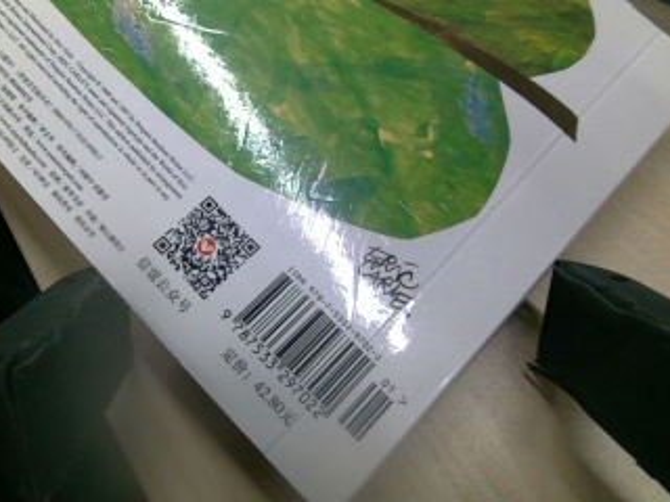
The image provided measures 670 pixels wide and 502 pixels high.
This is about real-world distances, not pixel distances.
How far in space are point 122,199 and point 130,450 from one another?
2.35 inches

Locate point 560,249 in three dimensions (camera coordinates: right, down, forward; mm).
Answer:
(41, 0, 87)

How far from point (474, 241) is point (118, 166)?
0.07 metres

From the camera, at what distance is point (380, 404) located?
0.08 m

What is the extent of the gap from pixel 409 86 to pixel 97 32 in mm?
69

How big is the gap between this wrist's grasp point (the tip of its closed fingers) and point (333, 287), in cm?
3.4

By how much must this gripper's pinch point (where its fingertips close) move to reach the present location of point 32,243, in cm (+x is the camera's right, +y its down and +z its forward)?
(-8.6, -1.1, 1.1)

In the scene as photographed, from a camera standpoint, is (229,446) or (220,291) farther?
(229,446)

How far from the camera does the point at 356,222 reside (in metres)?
0.08

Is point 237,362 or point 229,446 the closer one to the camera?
point 237,362

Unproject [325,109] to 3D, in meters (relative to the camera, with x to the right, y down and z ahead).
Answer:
(-0.002, -0.027, 0.086)

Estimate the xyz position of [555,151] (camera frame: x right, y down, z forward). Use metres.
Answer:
(0.045, -0.021, 0.099)

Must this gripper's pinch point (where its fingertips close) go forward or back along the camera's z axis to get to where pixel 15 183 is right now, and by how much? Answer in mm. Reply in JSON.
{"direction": "forward", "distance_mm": 20}

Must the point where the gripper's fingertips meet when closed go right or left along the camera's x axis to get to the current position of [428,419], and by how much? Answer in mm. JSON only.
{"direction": "right", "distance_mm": 22}

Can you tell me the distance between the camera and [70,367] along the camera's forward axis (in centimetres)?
6.5

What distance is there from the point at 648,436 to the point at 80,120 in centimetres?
11.4

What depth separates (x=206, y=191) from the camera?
0.267 ft

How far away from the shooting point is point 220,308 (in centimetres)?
7.6

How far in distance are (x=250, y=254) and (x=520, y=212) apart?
50 mm

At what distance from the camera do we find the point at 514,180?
9.2 centimetres

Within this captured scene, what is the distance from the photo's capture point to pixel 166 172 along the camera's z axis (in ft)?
0.29

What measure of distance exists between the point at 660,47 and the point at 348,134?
0.07 m

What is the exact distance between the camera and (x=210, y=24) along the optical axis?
0.318ft

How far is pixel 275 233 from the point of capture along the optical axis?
7.9 centimetres
